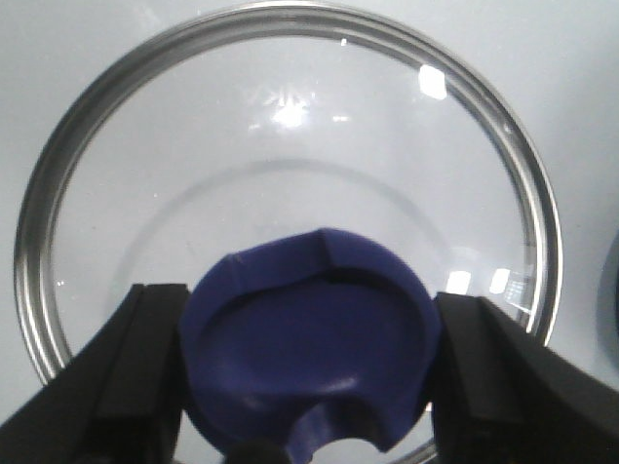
> Please tell me the depth of point column 456, row 406 as seen from the camera.
Approximately 8.6 cm
> Please tell me the depth of point column 193, row 163 as seen from the camera.
Approximately 21.6 cm
> Please tell me the depth of point column 271, row 108 as seen from the camera.
Approximately 21.4 cm
> Please tell me the depth of point column 302, row 371 as seen from the camera.
Approximately 9.3 cm
> Please tell me the depth of point column 433, row 401 as seen from the camera.
Approximately 9.9 cm
> Please tell me the depth of point column 110, row 253 as seen from the camera.
Approximately 22.1 cm
